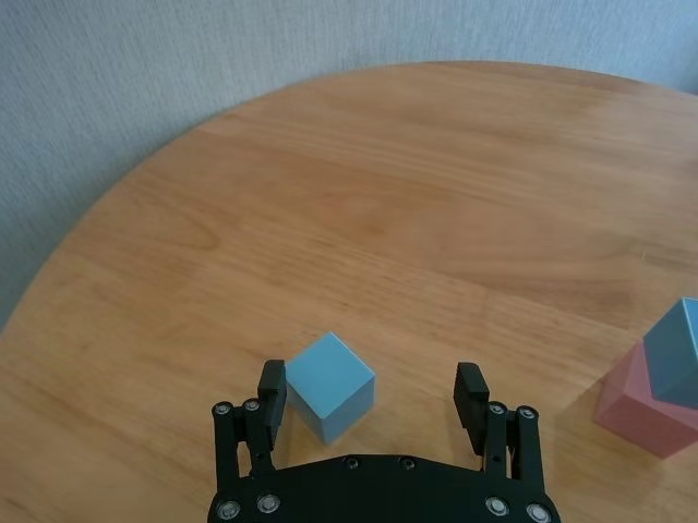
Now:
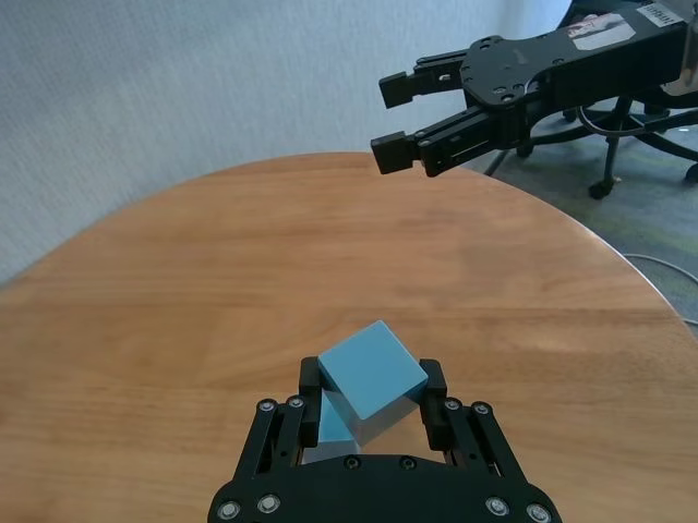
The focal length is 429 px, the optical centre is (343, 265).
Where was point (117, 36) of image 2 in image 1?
out of view
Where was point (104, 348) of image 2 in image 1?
[326, 204]
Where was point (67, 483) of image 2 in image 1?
[294, 330]
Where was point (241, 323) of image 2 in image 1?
[492, 220]
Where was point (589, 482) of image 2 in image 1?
out of view
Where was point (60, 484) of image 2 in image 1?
[287, 329]
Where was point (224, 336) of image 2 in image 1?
[472, 228]
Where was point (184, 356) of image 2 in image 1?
[425, 237]
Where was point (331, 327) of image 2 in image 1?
[612, 254]
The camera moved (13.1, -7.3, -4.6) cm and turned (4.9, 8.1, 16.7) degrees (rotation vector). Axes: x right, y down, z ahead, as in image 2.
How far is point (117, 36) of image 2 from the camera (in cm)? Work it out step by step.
In image 1: out of view, so can't triangulate
Depth ≈ 42.4 cm
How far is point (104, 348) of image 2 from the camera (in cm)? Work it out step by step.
In image 1: (326, 204)
Lens distortion: small
With the camera's turn undone = (326, 204) rotated by (-4.9, -8.1, -16.7) degrees = (254, 256)
Shift in x = 254 - 104 = 150 px
Pixels from centre = 254 - 343 = -89 px
Depth = (focal length · move right - pixels from centre · move ahead) / shift = (429 · 13.1 - (-89) · (-4.6)) / 150 = (5619.9 - 409.4) / 150 = 5210.5 / 150 = 34.7 cm
